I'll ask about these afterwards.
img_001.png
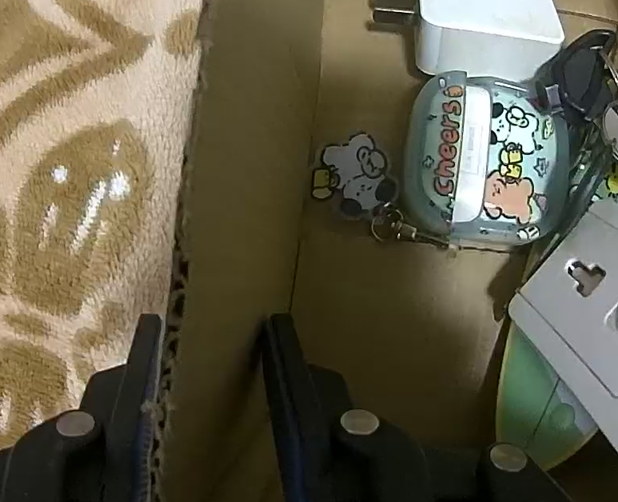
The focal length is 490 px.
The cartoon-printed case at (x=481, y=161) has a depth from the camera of 144mm.
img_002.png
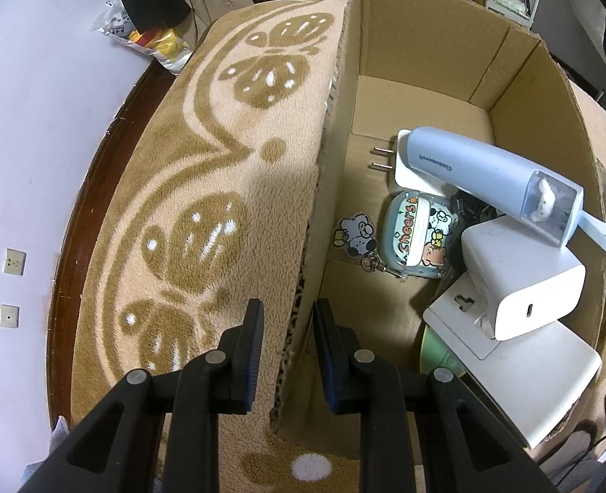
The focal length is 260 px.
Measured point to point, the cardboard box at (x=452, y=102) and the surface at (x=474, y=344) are 201mm apart.
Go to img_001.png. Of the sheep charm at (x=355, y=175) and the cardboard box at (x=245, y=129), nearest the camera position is the cardboard box.
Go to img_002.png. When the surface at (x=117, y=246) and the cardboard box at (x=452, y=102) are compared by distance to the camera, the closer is the cardboard box at (x=452, y=102).
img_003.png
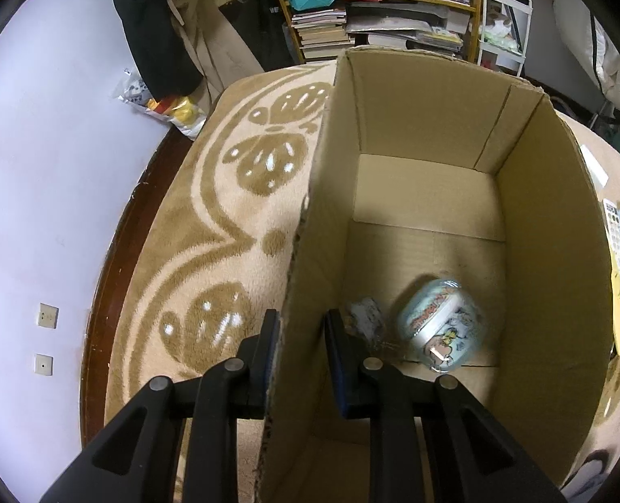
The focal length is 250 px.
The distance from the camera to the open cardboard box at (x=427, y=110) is 139mm.
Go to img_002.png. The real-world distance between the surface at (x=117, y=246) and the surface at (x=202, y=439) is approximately 252mm.
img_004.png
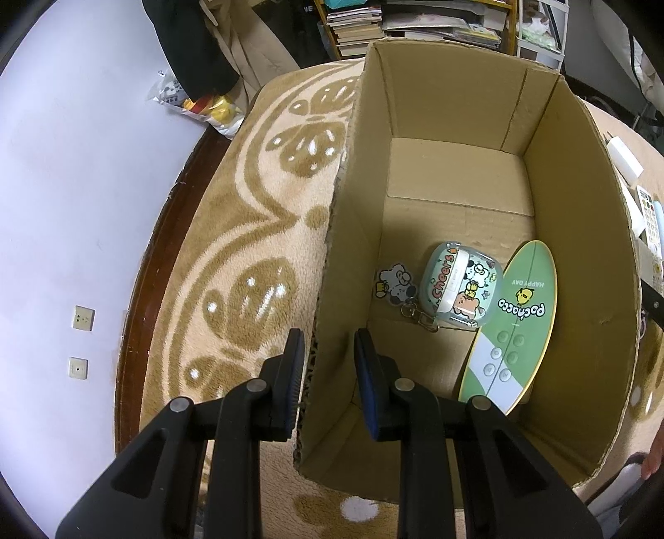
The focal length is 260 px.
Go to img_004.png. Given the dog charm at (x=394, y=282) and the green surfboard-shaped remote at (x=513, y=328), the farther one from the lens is the dog charm.
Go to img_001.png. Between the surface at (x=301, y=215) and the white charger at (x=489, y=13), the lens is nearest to the white charger at (x=489, y=13).
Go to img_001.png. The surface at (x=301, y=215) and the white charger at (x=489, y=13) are 92mm apart.
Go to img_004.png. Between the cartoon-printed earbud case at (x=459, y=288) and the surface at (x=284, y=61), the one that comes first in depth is the cartoon-printed earbud case at (x=459, y=288).
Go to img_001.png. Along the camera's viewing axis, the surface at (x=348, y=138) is 173mm out.
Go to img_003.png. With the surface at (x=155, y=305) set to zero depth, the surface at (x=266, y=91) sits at 87mm.
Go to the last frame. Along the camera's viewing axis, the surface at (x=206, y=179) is 1002mm out.
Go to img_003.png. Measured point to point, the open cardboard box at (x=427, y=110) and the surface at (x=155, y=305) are 306mm apart.
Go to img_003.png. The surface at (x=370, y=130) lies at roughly 174mm from the camera.
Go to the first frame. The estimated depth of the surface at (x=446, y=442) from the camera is 161mm.
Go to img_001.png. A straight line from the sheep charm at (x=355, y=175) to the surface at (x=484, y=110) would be 51mm long.
